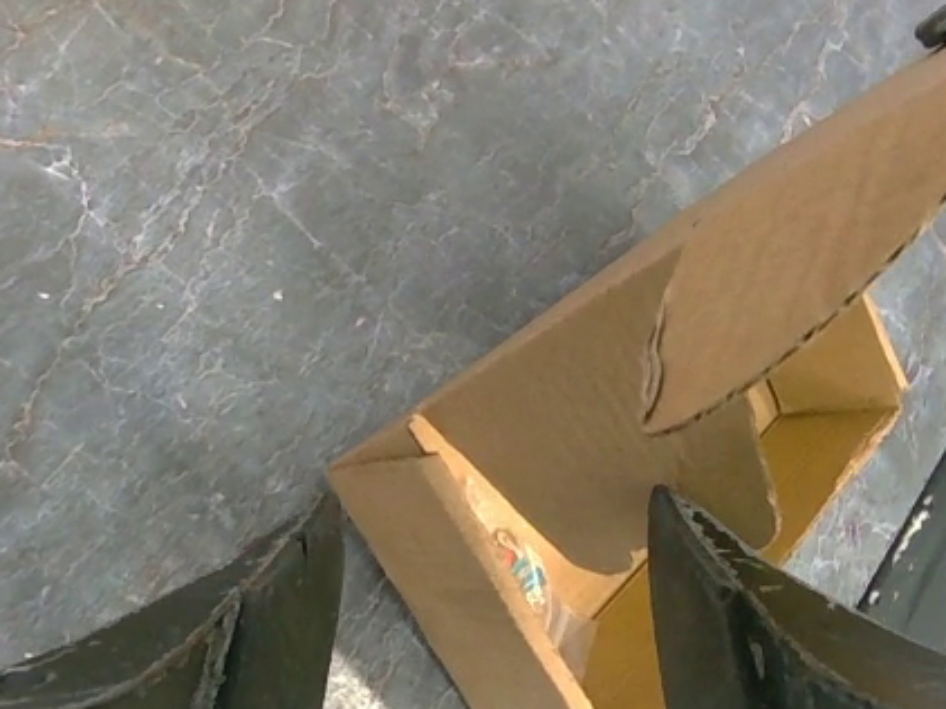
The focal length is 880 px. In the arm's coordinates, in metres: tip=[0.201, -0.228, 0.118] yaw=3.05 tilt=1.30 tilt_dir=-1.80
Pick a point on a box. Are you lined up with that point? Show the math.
Box: at (722, 369)
Where the gripper would land if it went straight down: (490, 514)
Offset right in the picture ≈ -0.007 m (as if seen from straight overhead; perspective puts the point's pixel right of the landing spot)
Offset up in the picture ≈ -0.004 m
Picture right, in the arm's axes = (cos(yaw), sin(yaw)) = (cos(3.05), sin(3.05)) = (-0.996, 0.091)
Picture up, in the arm's axes = (-sin(yaw), cos(yaw)) = (-0.091, -0.996)
Move = offset right × picture right + offset up × picture up = -0.007 × (-0.996, 0.091) + (-0.004) × (-0.091, -0.996) = (0.007, 0.003) m
Goal = tip + move = (0.201, -0.228) + (0.007, 0.003) = (0.208, -0.225) m
Distance to move = √(0.007² + 0.003²) = 0.008 m
Lined up (within 0.02 m)? 0.008 < 0.02, so yes
